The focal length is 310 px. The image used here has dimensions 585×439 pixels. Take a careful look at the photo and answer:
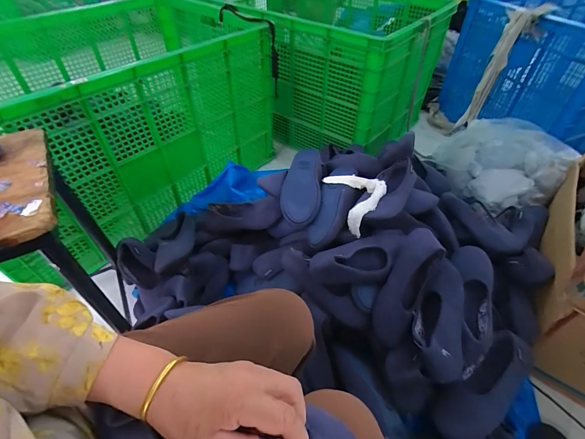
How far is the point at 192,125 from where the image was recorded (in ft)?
3.354

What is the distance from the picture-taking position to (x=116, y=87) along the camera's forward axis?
0.778 metres

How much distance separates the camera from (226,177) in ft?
3.939

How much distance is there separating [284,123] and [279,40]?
336 mm

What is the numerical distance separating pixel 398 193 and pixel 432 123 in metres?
1.165

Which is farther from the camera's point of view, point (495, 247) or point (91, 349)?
point (495, 247)

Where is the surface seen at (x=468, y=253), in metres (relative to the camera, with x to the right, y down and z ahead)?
(0.406, 0.078, 0.714)

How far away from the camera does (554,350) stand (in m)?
0.686

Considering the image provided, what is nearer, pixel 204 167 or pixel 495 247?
pixel 495 247

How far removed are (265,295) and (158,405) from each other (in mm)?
188

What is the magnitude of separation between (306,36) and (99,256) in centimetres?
102.4

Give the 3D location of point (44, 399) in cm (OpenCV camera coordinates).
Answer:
(-19.7, 14.3, 24.6)

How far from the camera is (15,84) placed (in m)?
1.117

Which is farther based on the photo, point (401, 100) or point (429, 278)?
point (401, 100)

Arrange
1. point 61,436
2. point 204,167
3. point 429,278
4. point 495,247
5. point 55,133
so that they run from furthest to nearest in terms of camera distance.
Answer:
point 204,167 > point 495,247 > point 55,133 > point 429,278 > point 61,436

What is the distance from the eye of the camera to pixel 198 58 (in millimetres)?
902

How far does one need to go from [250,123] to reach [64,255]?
0.951 metres

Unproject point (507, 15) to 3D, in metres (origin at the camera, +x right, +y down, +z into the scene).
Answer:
(0.930, -0.883, 1.338)

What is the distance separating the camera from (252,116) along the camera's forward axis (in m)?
1.287

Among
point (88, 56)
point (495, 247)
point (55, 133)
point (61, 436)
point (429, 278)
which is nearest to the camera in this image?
point (61, 436)

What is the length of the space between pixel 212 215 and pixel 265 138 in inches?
21.81

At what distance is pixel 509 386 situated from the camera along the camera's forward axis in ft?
1.932

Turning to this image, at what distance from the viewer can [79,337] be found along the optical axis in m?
0.265
